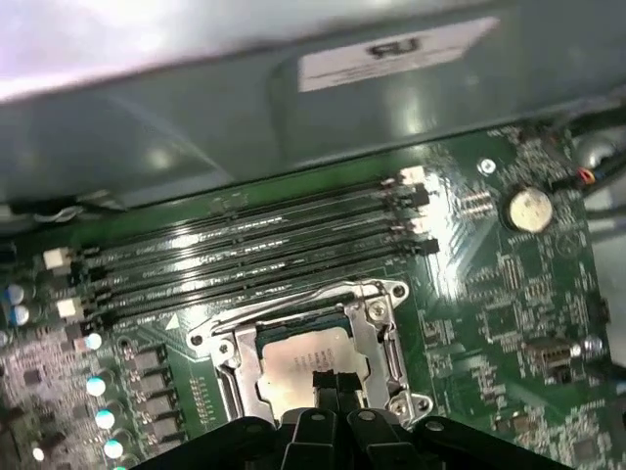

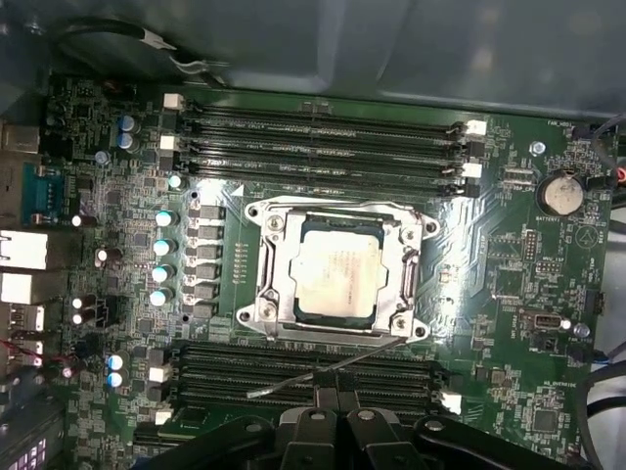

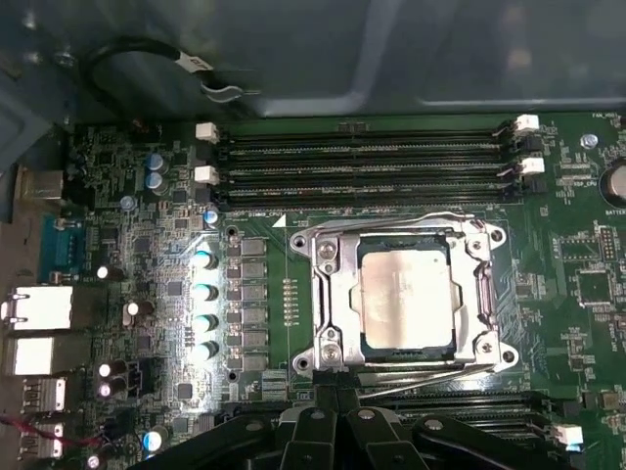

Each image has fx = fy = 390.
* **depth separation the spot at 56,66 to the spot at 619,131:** 54 mm.
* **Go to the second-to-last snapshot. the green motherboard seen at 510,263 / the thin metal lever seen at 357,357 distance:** 98 mm.
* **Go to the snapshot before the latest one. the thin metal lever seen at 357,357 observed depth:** 211 mm.
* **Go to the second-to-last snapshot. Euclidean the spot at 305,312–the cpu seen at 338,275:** 28 mm.
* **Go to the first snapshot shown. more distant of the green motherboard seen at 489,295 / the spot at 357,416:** The green motherboard seen at 489,295.
